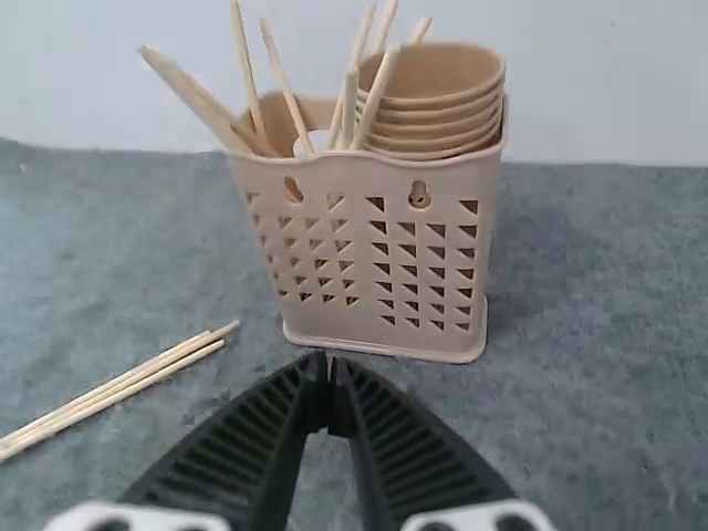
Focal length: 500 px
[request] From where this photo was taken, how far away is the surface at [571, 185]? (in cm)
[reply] 46.4 cm
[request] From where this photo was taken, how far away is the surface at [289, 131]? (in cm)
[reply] 32.3 cm
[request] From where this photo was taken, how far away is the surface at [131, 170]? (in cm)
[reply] 58.7 cm
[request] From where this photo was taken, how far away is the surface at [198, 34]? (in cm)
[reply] 52.8 cm
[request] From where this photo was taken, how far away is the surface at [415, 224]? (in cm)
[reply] 26.3 cm
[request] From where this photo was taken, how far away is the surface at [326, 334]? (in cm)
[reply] 34.5 cm
